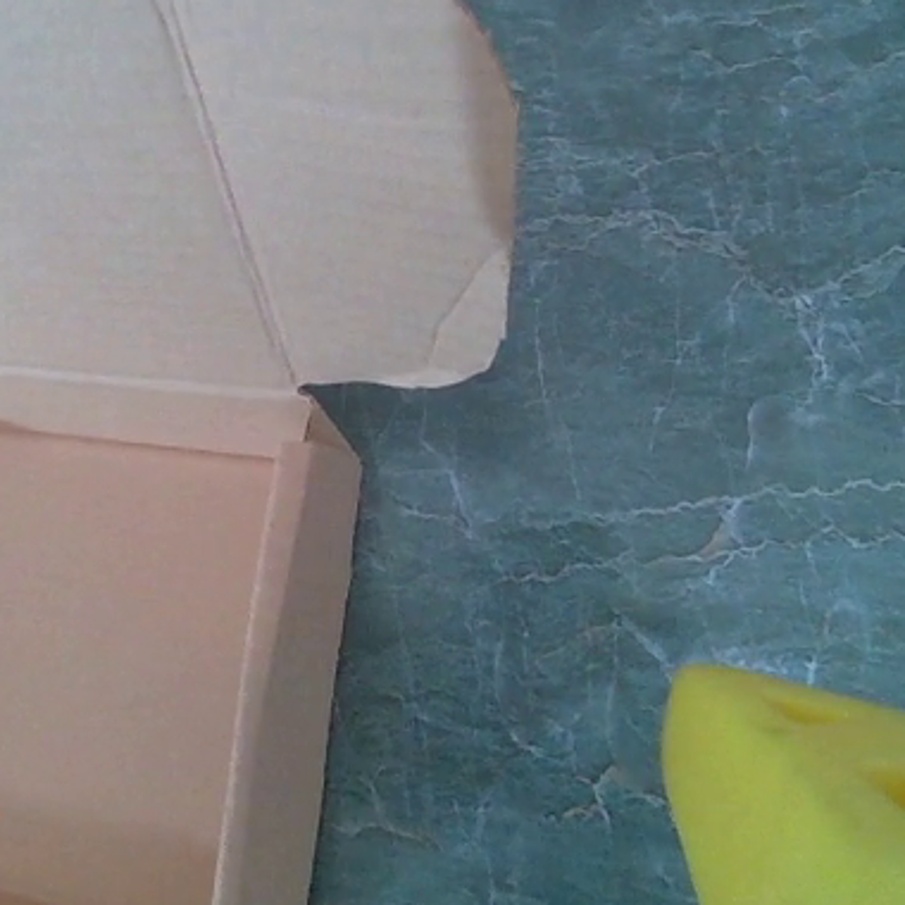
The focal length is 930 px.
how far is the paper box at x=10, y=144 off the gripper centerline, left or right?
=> For the paper box at x=10, y=144: 4.2 cm to the left.
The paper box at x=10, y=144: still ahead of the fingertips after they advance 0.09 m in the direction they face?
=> no
